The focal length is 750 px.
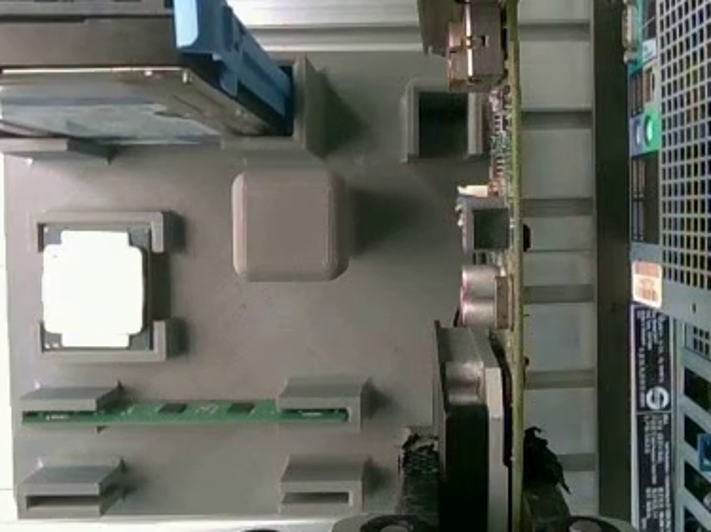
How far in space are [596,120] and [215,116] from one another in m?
0.161

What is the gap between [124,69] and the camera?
0.188 m

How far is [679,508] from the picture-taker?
31.2cm

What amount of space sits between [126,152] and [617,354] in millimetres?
234

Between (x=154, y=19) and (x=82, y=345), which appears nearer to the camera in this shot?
(x=154, y=19)

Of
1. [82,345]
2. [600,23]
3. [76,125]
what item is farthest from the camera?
[82,345]

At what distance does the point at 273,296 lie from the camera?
13.43 inches

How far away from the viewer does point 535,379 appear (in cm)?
33.8

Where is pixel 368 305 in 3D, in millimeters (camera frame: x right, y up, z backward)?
(7, -18, -339)

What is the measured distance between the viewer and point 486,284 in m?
0.156

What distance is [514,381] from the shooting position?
0.451 ft

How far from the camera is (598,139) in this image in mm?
312

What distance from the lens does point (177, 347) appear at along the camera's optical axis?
13.60 inches

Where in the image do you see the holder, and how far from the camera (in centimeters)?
(387, 296), 33.8 centimeters

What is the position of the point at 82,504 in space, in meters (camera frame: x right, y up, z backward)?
(-0.114, -0.101, -0.330)

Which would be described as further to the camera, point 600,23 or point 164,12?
point 600,23

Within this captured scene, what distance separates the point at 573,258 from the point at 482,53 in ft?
0.686

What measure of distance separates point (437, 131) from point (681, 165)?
0.318 feet
